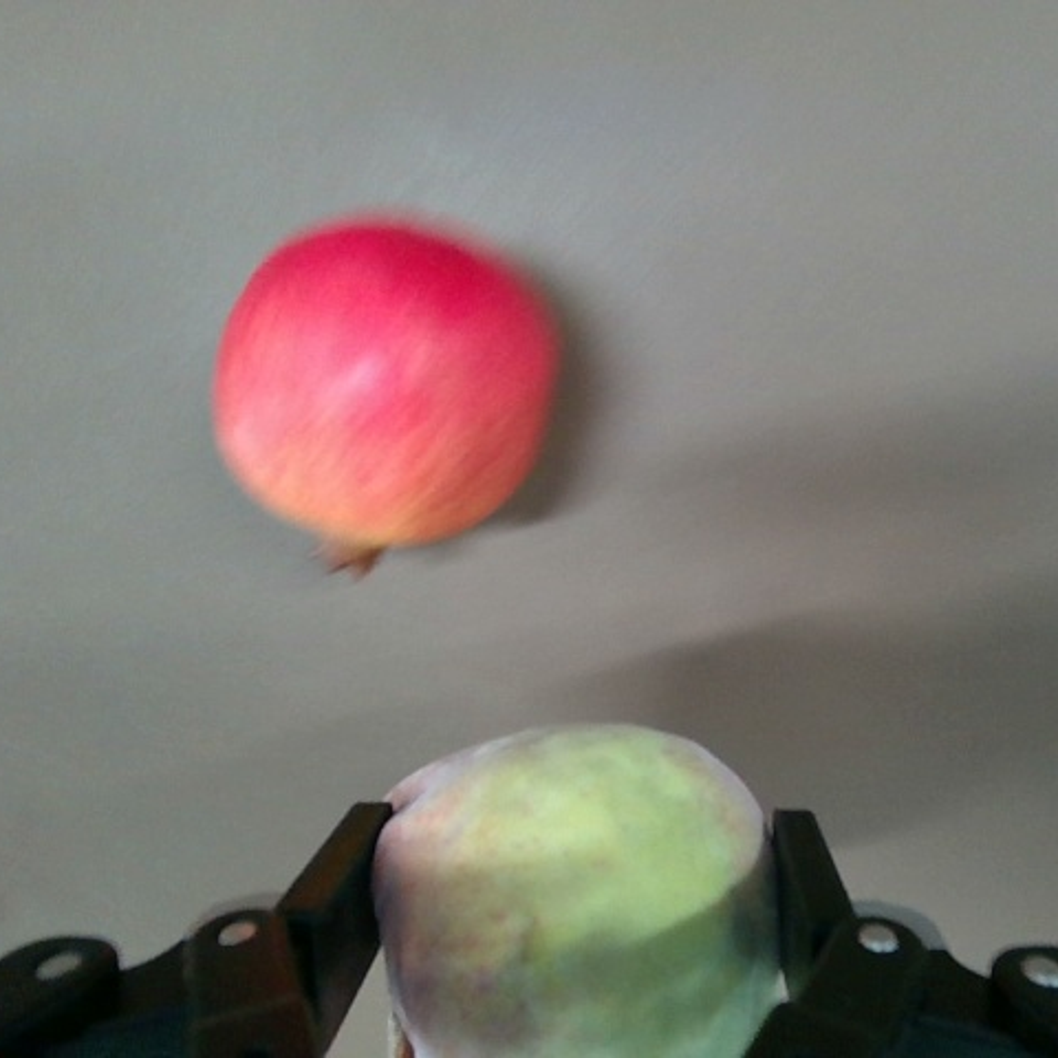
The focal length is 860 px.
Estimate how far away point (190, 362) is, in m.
0.250
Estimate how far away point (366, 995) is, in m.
0.284
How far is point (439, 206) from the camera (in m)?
0.236
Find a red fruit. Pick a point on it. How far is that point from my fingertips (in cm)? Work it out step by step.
Where the fingertips would meet: at (588, 843), depth ≈ 16.4 cm
Red fruit: at (382, 384), depth ≈ 17.7 cm
Forward = object depth - fingertip depth = 17.7 - 16.4 = 1.3 cm
Right of the fingertips ≈ -4.4 cm
Down from the fingertips ≈ -9.0 cm
Total distance = √(forward² + right² + down²) = √(1.3² + (-4.4)² + (-9.0)²) = 10.1 cm
